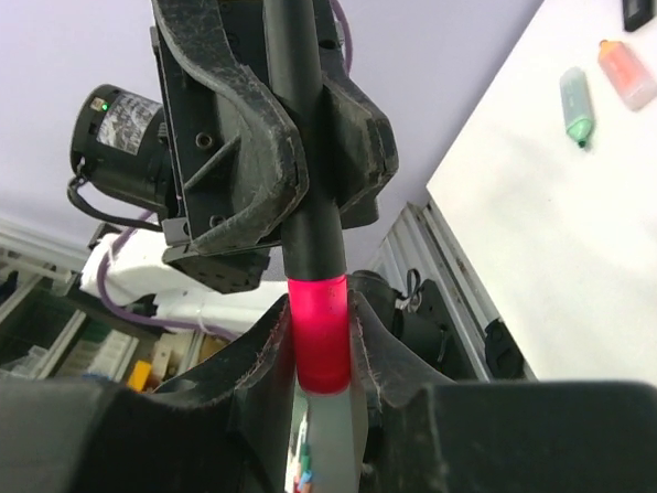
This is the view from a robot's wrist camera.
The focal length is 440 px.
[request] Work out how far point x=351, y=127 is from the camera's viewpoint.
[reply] Approximately 104 millimeters
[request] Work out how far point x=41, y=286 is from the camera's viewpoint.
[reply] Approximately 2065 millimeters
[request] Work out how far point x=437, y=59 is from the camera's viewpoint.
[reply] Approximately 588 millimeters
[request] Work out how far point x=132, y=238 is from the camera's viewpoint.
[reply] Approximately 403 millimeters
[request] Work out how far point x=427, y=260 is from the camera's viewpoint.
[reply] Approximately 560 millimeters
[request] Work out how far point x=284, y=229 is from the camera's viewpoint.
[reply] Approximately 118 millimeters
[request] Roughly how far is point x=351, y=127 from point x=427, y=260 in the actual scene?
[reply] Approximately 474 millimeters
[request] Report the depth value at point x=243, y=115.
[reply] Approximately 103 millimeters
